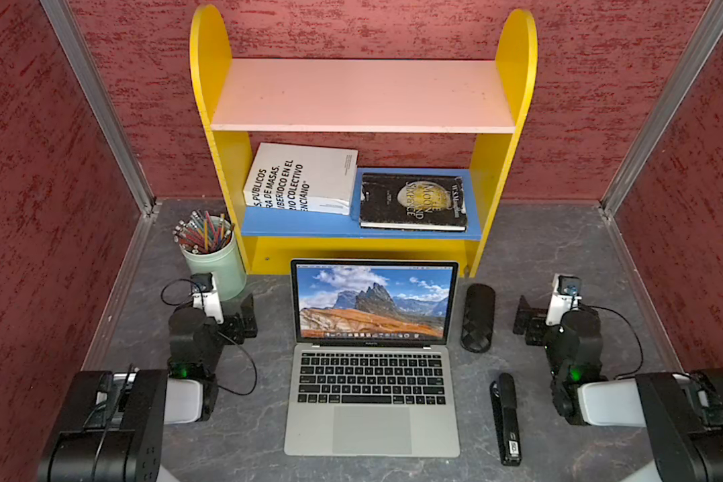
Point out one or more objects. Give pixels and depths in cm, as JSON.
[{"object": "black stapler", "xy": [510, 448], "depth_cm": 82.1}, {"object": "black book with gold emblem", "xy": [412, 203], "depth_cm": 100.9}, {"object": "coloured pencils bundle", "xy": [203, 232], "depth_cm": 96.7}]
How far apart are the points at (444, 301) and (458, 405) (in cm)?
19.2
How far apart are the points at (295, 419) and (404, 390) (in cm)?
20.7
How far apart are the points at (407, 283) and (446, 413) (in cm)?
25.0
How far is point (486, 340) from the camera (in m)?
0.954
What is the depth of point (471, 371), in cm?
95.1
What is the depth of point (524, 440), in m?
0.867
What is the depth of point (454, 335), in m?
0.991
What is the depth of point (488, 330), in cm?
97.5
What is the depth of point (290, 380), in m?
0.921
